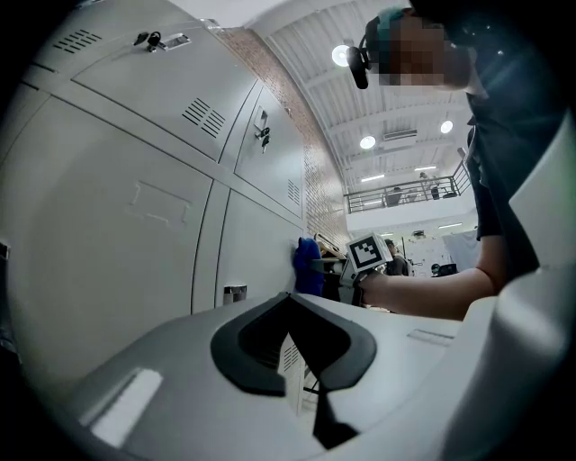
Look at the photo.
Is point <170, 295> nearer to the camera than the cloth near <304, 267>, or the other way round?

point <170, 295>

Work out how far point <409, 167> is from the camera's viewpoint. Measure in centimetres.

406.7 centimetres or so.

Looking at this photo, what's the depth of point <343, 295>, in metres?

0.275 metres from the camera.

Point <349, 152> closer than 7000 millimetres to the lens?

Yes

